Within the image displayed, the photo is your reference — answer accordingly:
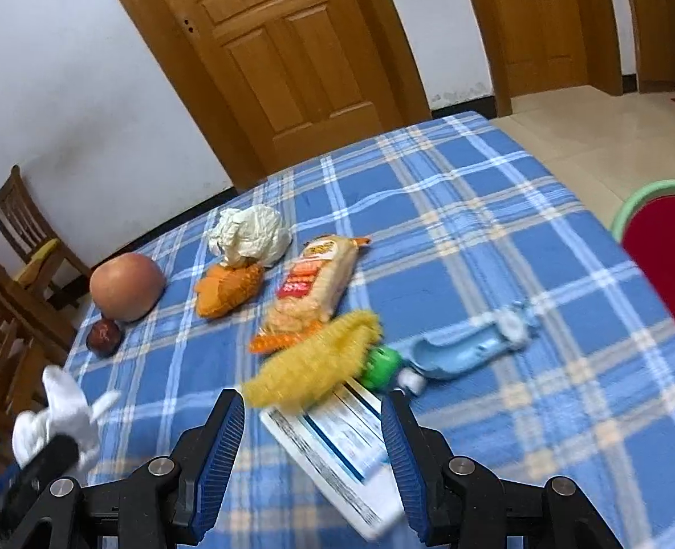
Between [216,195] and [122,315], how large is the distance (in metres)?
1.431

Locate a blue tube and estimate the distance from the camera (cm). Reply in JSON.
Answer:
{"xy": [472, 346], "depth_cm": 16.8}

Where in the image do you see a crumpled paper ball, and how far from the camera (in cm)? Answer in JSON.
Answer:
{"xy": [249, 234], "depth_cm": 26.6}

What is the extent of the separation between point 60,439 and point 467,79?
1.759 m

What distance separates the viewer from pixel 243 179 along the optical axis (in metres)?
1.609

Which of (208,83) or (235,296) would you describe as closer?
(235,296)

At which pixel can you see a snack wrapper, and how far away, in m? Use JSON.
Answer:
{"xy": [318, 277], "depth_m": 0.219}

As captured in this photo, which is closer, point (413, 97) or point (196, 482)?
point (196, 482)

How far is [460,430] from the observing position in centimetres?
14.8

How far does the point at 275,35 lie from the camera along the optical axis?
1339mm

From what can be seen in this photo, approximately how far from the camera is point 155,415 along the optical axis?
219mm

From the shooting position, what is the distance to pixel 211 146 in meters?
1.438

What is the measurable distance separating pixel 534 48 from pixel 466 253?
2.000m

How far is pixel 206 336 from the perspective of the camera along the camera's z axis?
258 millimetres

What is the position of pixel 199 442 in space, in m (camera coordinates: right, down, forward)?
(-0.036, 0.044, 0.081)

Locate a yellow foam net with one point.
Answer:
(318,363)

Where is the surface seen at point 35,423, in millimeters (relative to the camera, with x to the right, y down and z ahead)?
(-162, 76, 124)

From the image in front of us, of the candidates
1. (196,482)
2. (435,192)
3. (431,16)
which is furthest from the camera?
(431,16)

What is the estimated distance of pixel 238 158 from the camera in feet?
5.200

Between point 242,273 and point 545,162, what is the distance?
1338 mm

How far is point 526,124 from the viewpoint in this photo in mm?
1384
